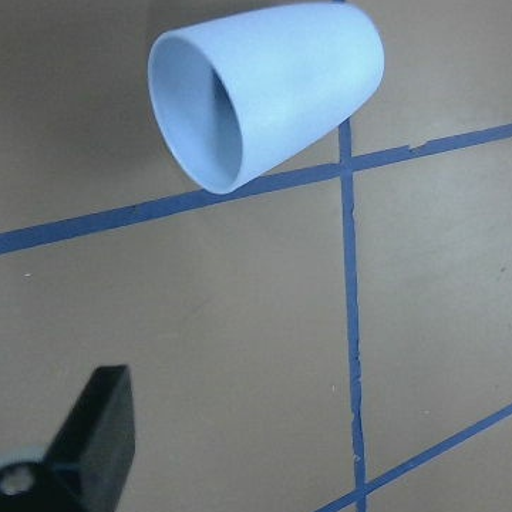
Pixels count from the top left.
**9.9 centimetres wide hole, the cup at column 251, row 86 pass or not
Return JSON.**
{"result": true}

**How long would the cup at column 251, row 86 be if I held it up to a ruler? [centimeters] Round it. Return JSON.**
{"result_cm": 12}

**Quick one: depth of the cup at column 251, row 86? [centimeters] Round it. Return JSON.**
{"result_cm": 29}

